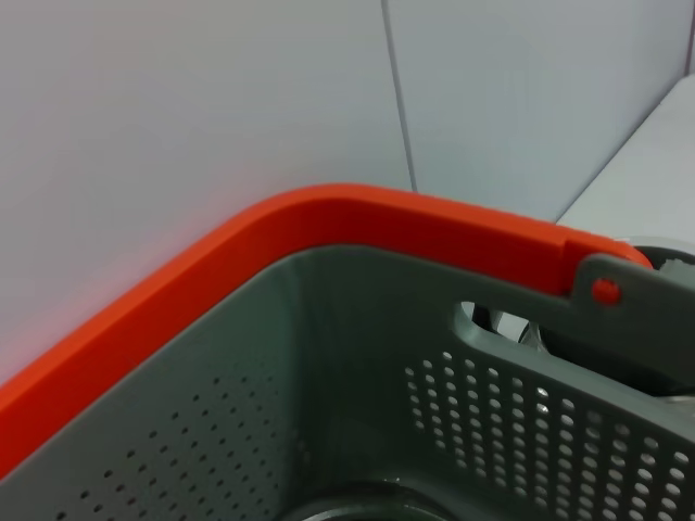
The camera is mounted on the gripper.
**Question:** The spot at pixel [401, 267] — depth? Tell me briefly.
**Answer:** 245 mm.

**Question:** What's the depth of the spot at pixel [603, 317] in this frame? Tell me briefly.
**Answer:** Somewhere near 202 mm.

**Question:** The spot at pixel [236, 94] — depth? Answer in a sentence.
**Answer:** The depth is 240 mm.

**Question:** Determine whether the spot at pixel [644, 481] is positioned at a distance of less than 400 mm from the camera.
**Answer:** Yes

**Question:** How much further from the lens than the spot at pixel [247, 294] is the spot at pixel [357, 136]? Answer in a sentence.
**Answer:** The spot at pixel [357, 136] is farther by 43 mm.

**Question:** What's the distance to the spot at pixel [374, 473] from the camera position? Tell me briefly.
**Answer:** Estimated at 353 mm.

